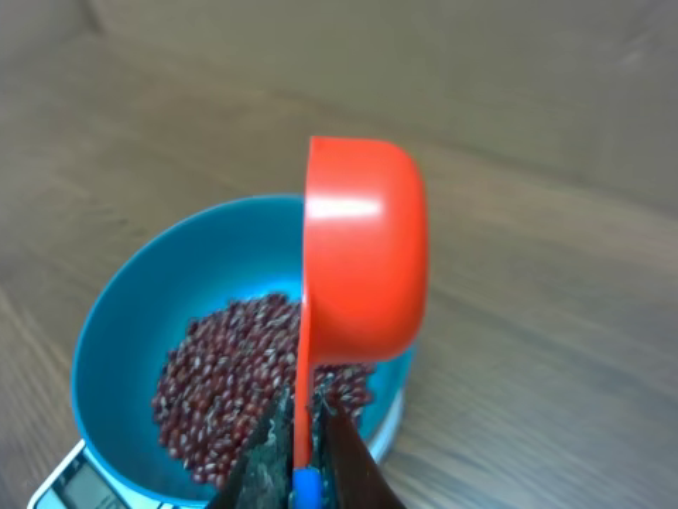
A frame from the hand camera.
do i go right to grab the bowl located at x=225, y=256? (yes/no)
no

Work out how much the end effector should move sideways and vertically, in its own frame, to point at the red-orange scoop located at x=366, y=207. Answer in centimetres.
1.1 to the right and 3.8 up

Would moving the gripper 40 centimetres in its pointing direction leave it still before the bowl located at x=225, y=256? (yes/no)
no

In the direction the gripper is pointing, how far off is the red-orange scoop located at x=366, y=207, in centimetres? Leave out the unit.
2.4

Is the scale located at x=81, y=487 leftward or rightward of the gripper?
left

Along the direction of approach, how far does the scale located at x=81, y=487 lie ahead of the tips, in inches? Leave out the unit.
4.4

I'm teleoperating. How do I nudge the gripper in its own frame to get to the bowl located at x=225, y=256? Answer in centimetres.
6.0 to the left, 5.3 down and 19.3 forward

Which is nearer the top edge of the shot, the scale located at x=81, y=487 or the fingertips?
the fingertips

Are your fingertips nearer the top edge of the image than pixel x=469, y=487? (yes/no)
yes

